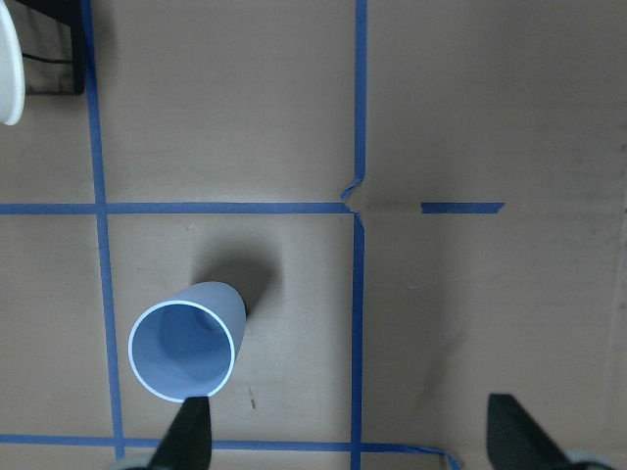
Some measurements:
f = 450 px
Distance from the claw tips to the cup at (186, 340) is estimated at 11 inches.
